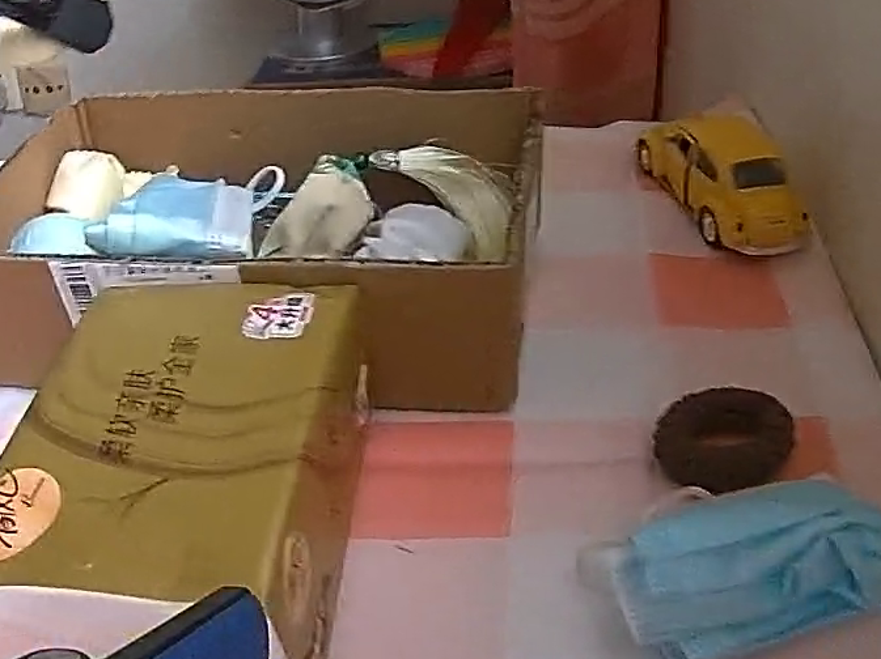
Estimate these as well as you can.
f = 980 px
> Give me the width of the yellow toy car, please.
roughly 51 millimetres
> Depth comparison between the yellow toy car and the blue face mask at pixel (731,575): which is farther?
the yellow toy car
